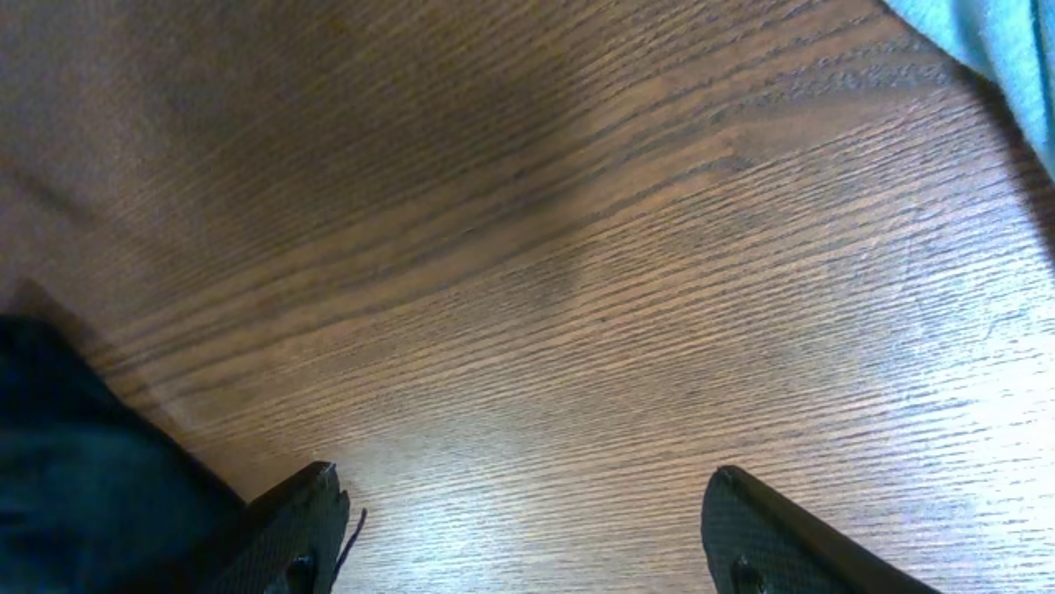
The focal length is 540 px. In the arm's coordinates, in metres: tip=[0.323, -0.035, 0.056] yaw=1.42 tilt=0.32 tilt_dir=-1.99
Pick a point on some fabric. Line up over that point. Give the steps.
Fabric: at (994, 33)
Going straight down, the gripper lands at: (594, 342)
Gap right in the picture ≈ 0.073 m
Gap up in the picture ≈ 0.077 m
Picture right, in the arm's axes = (cos(yaw), sin(yaw)) = (cos(1.42), sin(1.42)) = (0.150, 0.989)
Picture up, in the arm's axes = (-sin(yaw), cos(yaw)) = (-0.989, 0.150)
Move = gap right × picture right + gap up × picture up = 0.073 × (0.150, 0.989) + 0.077 × (-0.989, 0.150) = (-0.065, 0.084) m
Target = tip + move = (0.323, -0.035) + (-0.065, 0.084) = (0.258, 0.049) m
Length of the move = √((-0.065)² + 0.084²) = 0.106 m
Lined up already (within 0.02 m)? 0.106 ≥ 0.02, so no
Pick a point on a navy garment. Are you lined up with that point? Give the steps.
Navy garment: at (111, 500)
Going straight down, the gripper lands at: (594, 342)
Gap right in the picture ≈ -0.198 m
Gap up in the picture ≈ -0.093 m
Picture right, in the arm's axes = (cos(yaw), sin(yaw)) = (cos(1.42), sin(1.42)) = (0.150, 0.989)
Picture up, in the arm's axes = (-sin(yaw), cos(yaw)) = (-0.989, 0.150)
Move = gap right × picture right + gap up × picture up = -0.198 × (0.150, 0.989) + (-0.093) × (-0.989, 0.150) = (0.062, -0.210) m
Target = tip + move = (0.323, -0.035) + (0.062, -0.210) = (0.385, -0.245) m
Length of the move = √(0.062² + (-0.210)²) = 0.219 m
Lined up (within 0.02 m)? 0.219 ≥ 0.02, so no
